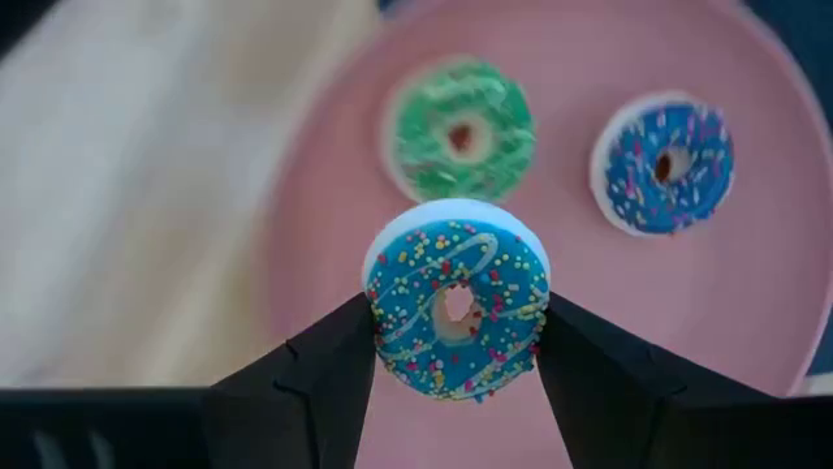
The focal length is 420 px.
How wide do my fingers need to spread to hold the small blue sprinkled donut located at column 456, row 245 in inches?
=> Roughly 1.6 in.
